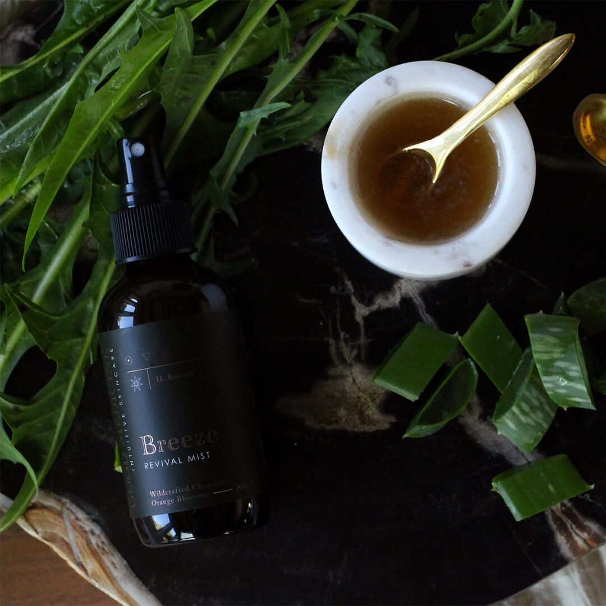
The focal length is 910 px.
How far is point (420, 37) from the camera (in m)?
0.336
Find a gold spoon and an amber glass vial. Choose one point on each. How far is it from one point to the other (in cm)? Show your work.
Gold spoon: at (494, 101), depth ≈ 29.2 cm
Amber glass vial: at (177, 371), depth ≈ 29.1 cm
Offset across the image ≈ 13.3 cm
Depth offset = 29.2 − 29.1 = 0.1 cm
Total distance = √(offset across the image² + depth offset²) = √(13.3² + 0.1²) = 13.3 cm
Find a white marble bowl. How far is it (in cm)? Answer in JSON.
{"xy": [491, 221], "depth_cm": 29.8}
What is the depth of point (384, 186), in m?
0.313
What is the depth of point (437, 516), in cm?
33.1
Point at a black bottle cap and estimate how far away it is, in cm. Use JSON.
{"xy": [148, 207], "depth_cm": 29.3}
